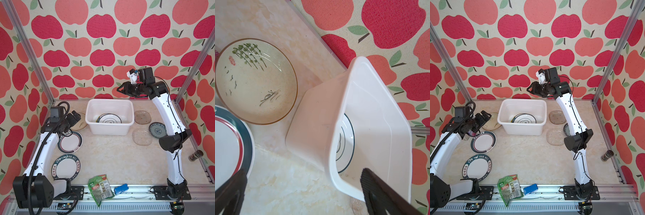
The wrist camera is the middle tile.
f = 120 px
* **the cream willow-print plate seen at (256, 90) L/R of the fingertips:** left
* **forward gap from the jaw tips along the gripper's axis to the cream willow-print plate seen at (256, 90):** 8 in
